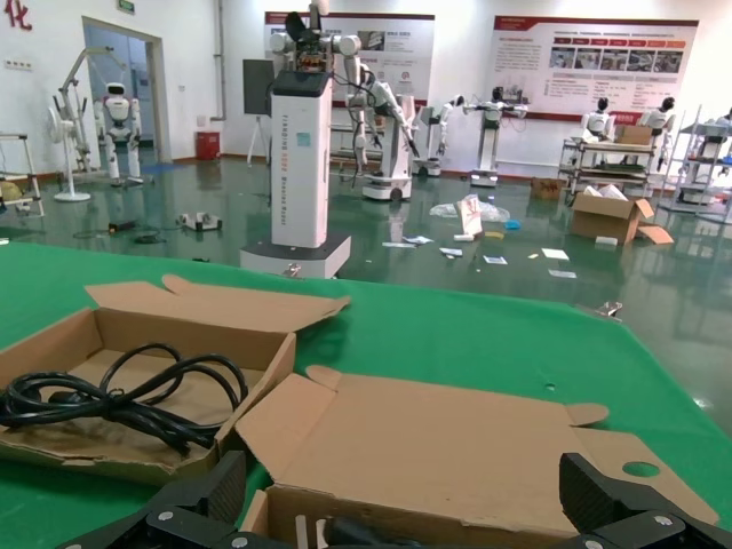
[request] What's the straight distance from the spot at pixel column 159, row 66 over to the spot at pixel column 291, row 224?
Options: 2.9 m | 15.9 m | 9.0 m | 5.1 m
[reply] 5.1 m
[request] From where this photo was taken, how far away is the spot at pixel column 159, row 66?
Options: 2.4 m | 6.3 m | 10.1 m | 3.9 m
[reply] 6.3 m
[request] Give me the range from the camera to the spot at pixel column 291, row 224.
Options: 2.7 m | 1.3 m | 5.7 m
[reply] 2.7 m
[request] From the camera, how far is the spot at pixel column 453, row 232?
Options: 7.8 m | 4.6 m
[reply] 4.6 m
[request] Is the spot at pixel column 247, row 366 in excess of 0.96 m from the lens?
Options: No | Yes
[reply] No
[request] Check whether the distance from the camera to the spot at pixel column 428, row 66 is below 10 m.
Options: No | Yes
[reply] Yes
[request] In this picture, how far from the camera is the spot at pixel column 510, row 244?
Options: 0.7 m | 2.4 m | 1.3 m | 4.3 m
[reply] 4.3 m
